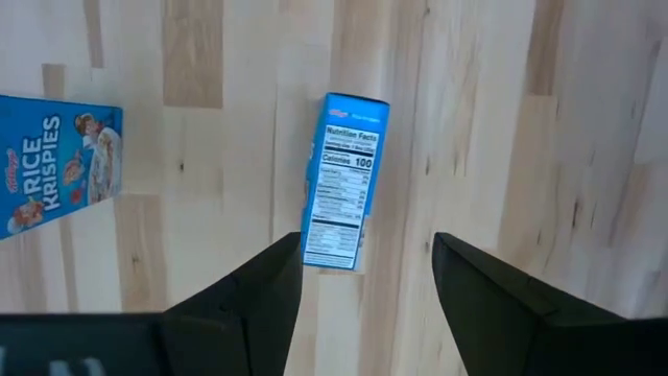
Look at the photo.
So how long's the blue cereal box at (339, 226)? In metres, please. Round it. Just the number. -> 0.12
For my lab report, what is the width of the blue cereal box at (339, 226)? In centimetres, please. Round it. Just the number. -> 5
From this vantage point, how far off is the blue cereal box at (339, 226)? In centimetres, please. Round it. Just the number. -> 24
